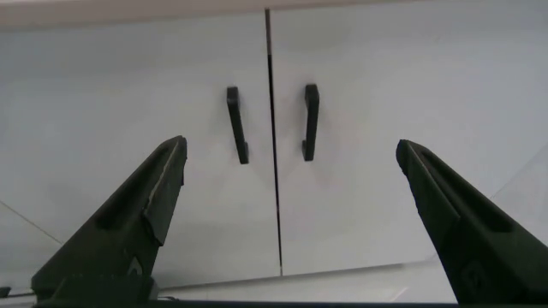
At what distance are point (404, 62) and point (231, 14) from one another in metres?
0.16

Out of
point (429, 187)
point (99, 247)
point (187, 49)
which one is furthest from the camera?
point (187, 49)

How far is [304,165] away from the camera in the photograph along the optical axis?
34.6 centimetres

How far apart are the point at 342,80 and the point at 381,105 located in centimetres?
5.6

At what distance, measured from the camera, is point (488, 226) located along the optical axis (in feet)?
0.25

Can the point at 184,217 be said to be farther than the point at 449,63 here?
Yes

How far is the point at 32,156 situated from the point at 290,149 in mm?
284

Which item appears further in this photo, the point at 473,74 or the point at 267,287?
the point at 267,287

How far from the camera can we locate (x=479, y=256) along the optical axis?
0.245 feet

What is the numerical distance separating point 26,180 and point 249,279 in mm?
452

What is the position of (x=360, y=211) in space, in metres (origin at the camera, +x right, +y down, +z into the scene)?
(0.135, 0.092, 0.438)

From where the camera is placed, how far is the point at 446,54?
0.26m

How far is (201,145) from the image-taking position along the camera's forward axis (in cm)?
31.0

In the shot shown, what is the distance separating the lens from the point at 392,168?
365 millimetres

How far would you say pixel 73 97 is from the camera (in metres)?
0.26

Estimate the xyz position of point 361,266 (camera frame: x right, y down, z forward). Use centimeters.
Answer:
(19.2, 24.6, 60.7)

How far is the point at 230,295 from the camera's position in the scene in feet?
2.14

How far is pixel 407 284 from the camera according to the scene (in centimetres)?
64.8

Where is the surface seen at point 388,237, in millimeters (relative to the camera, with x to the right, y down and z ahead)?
(211, 155, 513)

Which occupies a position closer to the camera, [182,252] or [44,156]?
[44,156]

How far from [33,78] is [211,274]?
478mm

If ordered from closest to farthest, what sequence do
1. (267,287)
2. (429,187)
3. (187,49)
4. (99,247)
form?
1. (99,247)
2. (429,187)
3. (187,49)
4. (267,287)

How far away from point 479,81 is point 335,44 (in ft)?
0.52
